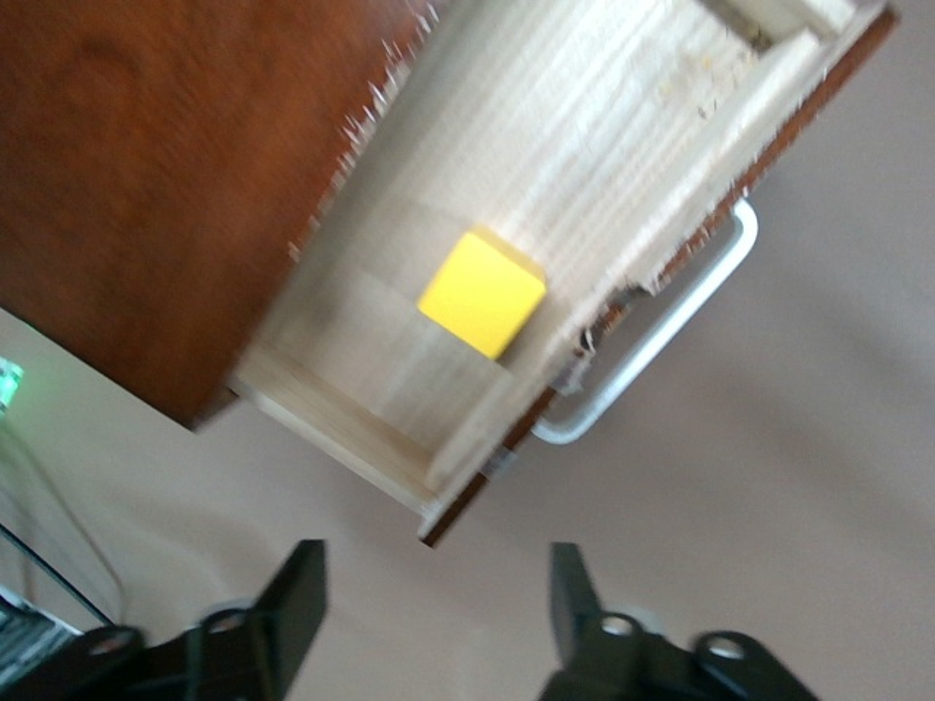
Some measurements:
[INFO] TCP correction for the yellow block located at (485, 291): 1.7 centimeters to the right and 8.4 centimeters up
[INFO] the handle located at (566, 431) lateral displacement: 6.5 centimeters to the right
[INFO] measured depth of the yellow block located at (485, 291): 29.2 centimeters
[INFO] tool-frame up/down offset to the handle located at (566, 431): 0.3 centimeters up
